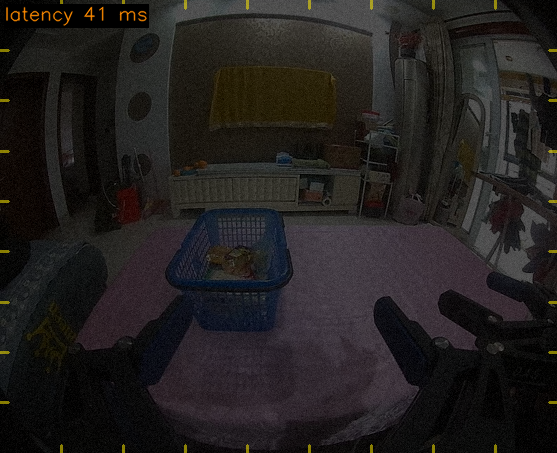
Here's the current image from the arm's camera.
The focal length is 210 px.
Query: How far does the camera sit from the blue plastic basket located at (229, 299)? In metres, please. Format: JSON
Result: {"result_m": 0.268}
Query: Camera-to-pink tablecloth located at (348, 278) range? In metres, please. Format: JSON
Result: {"result_m": 0.452}
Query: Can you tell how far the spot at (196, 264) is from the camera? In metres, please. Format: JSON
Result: {"result_m": 0.370}
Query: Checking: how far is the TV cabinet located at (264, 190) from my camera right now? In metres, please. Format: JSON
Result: {"result_m": 1.717}
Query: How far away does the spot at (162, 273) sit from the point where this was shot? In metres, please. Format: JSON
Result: {"result_m": 0.433}
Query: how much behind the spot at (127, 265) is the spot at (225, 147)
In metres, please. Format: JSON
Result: {"result_m": 1.391}
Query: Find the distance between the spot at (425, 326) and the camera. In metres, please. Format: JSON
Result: {"result_m": 0.314}
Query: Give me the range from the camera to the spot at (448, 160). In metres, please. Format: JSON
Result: {"result_m": 1.542}
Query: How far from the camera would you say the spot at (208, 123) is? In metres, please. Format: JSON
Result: {"result_m": 1.701}
